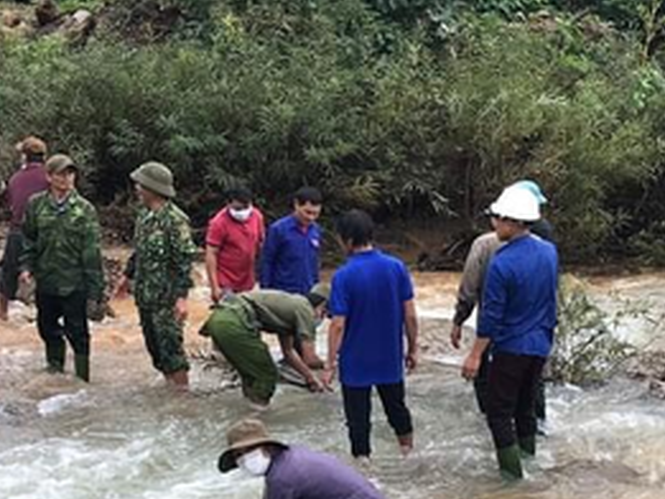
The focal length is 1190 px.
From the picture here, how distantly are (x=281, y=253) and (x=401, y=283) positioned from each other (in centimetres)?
181

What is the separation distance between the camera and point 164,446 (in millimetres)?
7754

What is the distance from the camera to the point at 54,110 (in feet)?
42.1

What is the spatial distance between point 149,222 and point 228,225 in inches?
23.9

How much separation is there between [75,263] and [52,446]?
1.47 meters

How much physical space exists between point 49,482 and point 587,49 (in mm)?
11134

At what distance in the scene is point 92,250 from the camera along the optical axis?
8.52 metres

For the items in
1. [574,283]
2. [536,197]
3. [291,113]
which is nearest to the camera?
[536,197]

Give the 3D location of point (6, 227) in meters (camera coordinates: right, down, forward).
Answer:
(-3.68, -0.24, 13.39)

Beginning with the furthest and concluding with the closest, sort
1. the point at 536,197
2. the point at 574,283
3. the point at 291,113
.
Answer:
the point at 291,113
the point at 574,283
the point at 536,197

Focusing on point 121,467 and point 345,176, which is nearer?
point 121,467

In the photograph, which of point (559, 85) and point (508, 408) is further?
point (559, 85)

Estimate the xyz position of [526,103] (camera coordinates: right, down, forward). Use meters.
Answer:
(1.98, -1.48, 12.43)

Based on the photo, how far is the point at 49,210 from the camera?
333 inches

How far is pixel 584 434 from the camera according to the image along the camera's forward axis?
8052 millimetres

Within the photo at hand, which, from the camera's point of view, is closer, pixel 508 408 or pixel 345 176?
pixel 508 408

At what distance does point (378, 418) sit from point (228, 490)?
1.70 meters

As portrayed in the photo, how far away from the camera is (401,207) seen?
44.1ft

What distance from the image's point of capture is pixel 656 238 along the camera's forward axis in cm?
1352

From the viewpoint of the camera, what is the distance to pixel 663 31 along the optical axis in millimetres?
18677

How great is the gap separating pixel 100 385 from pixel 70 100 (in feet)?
15.8

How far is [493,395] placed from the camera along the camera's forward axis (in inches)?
271

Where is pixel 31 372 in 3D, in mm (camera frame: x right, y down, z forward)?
(-2308, 948, 9014)
